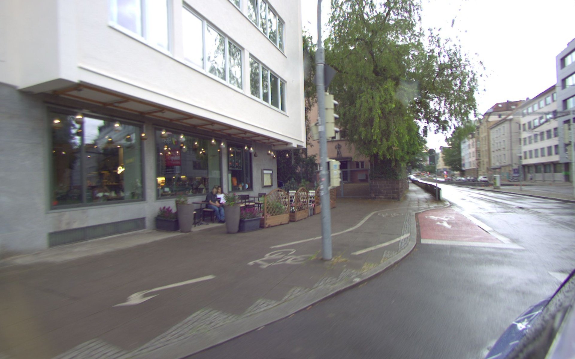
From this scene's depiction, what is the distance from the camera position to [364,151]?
19395 mm

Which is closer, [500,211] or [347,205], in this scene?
[500,211]

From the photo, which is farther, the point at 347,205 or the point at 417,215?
the point at 347,205

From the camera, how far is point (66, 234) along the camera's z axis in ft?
21.5

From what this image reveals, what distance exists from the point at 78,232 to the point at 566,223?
13576mm

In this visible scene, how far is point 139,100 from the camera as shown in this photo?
714cm

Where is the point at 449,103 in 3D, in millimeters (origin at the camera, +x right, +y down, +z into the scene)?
(9953, -4183, 17876)

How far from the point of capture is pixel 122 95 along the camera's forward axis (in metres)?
6.72

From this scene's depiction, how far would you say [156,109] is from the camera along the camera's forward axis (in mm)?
8102

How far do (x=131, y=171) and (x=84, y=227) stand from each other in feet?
7.19

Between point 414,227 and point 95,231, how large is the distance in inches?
340

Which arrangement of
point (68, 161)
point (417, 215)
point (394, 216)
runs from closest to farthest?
point (394, 216) → point (417, 215) → point (68, 161)

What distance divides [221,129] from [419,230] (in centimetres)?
745

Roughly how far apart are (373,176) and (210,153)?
1205cm

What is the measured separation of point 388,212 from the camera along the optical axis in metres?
12.6

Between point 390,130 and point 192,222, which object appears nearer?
point 192,222

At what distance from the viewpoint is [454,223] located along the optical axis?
32.3 feet

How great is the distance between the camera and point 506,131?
72.8m

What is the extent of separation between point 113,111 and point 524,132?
84.5 meters

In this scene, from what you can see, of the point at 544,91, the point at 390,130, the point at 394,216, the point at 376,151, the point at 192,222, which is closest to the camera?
the point at 192,222

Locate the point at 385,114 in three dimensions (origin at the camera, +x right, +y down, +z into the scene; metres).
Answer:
(5.88, -3.44, 17.13)

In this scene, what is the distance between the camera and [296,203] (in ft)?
35.0

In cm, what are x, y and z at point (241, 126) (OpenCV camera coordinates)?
(-158, -180, 1118)
